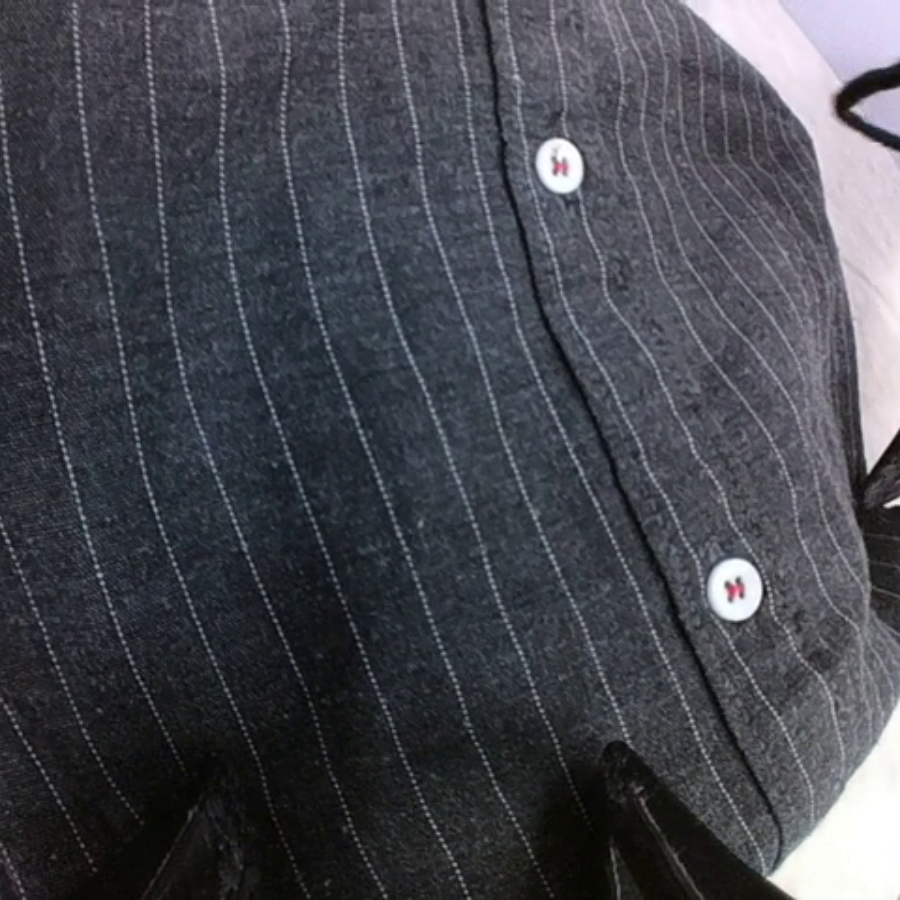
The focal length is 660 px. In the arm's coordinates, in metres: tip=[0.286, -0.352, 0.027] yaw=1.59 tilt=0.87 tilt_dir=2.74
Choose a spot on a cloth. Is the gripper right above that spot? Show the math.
Cloth: at (254, 422)
Going straight down, the gripper lands at: (395, 771)
Error right in the image: about -0.024 m
Error up in the image: about 0.059 m
Image right, in the arm's axes = (cos(yaw), sin(yaw)) = (cos(1.59), sin(1.59)) = (-0.019, 1.000)
Image up, in the arm's axes = (-sin(yaw), cos(yaw)) = (-1.000, -0.019)
Move = error right * image right + error up * image up = -0.024 * (-0.019, 1.000) + 0.059 * (-1.000, -0.019) = (-0.059, -0.025) m
New position = tip + move = (0.286, -0.352) + (-0.059, -0.025) = (0.227, -0.377) m
Length of the move = sqrt((-0.059)^2 + (-0.025)^2) = 0.064 m
Lined up (within 0.02 m)? 0.064 >= 0.02, so no
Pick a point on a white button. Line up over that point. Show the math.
White button: at (559, 160)
Going straight down, the gripper lands at: (395, 771)
Error right in the image: about 0.037 m
Error up in the image: about 0.127 m
Image right, in the arm's axes = (cos(yaw), sin(yaw)) = (cos(1.59), sin(1.59)) = (-0.019, 1.000)
Image up, in the arm's axes = (-sin(yaw), cos(yaw)) = (-1.000, -0.019)
Move = error right * image right + error up * image up = 0.037 * (-0.019, 1.000) + 0.127 * (-1.000, -0.019) = (-0.128, 0.035) m
New position = tip + move = (0.286, -0.352) + (-0.128, 0.035) = (0.158, -0.317) m
Length of the move = sqrt((-0.128)^2 + 0.035^2) = 0.133 m
Lined up before the move (within 0.02 m)? 0.133 >= 0.02, so no
